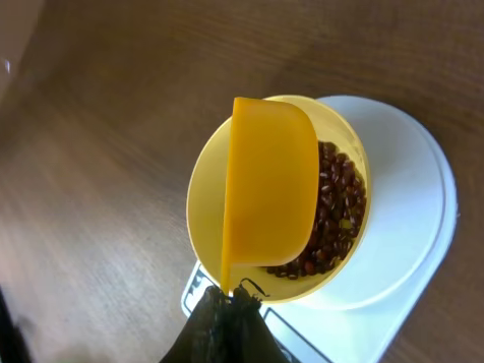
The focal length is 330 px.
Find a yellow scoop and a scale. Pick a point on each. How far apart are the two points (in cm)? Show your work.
Yellow scoop: at (271, 173), depth ≈ 10.2 cm
Scale: at (333, 328), depth ≈ 20.9 cm
Gap in the image plane ≈ 10.9 cm
Depth gap = 20.9 - 10.2 = 10.7 cm
Total distance = √(gap in the image plane² + depth gap²) = √(10.9² + 10.7²) = 15.3 cm
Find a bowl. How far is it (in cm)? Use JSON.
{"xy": [204, 213], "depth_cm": 22.8}
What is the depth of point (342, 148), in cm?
20.8
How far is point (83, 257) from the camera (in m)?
0.432
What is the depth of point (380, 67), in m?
0.252
